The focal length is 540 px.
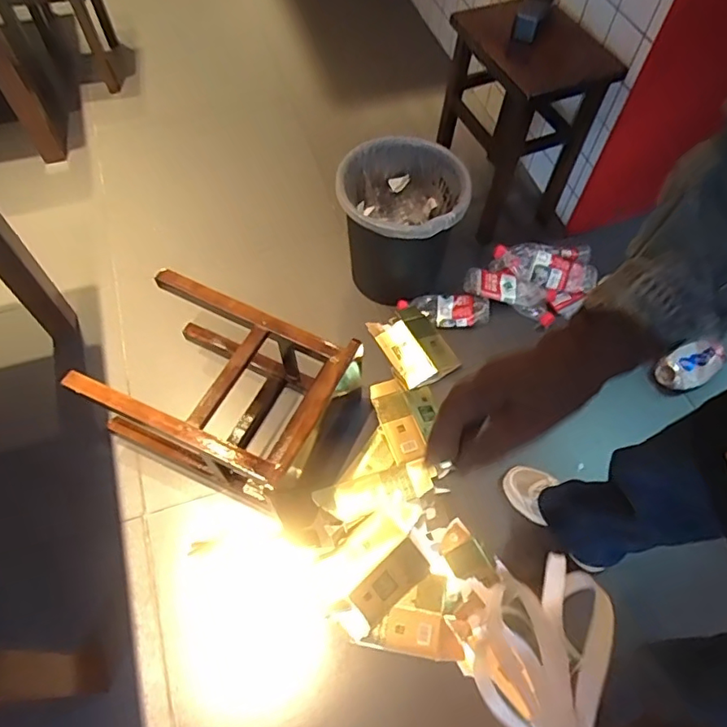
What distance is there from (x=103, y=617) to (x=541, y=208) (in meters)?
1.45

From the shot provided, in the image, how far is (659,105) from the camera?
125.8 cm

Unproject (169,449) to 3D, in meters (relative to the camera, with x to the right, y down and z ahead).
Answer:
(-0.415, 0.183, 1.160)

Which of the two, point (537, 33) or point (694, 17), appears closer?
point (694, 17)

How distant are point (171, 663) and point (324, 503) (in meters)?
0.39

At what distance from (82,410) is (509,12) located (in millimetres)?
1348

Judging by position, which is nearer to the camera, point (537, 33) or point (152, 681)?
point (152, 681)

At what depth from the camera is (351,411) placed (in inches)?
48.46

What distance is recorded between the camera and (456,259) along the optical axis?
5.043 feet

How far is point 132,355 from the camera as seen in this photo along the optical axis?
1319 mm

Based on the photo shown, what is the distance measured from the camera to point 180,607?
40.46 inches

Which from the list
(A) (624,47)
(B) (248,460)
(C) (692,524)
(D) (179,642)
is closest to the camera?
(C) (692,524)

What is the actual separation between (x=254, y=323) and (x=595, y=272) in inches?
36.27

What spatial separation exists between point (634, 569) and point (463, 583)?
0.33 metres

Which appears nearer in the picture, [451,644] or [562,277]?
[451,644]

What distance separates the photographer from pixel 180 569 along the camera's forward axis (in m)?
1.05

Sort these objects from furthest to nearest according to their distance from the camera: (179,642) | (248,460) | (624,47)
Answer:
(624,47) → (179,642) → (248,460)

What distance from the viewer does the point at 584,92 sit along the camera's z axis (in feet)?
4.02

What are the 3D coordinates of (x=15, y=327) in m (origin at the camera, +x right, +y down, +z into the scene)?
(-0.872, -0.091, 1.360)

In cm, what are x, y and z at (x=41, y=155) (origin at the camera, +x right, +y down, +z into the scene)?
(-99.8, -64.5, 168.3)

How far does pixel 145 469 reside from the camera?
1165mm

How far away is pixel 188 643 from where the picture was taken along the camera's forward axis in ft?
3.30

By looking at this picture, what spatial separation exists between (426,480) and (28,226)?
4.434 feet
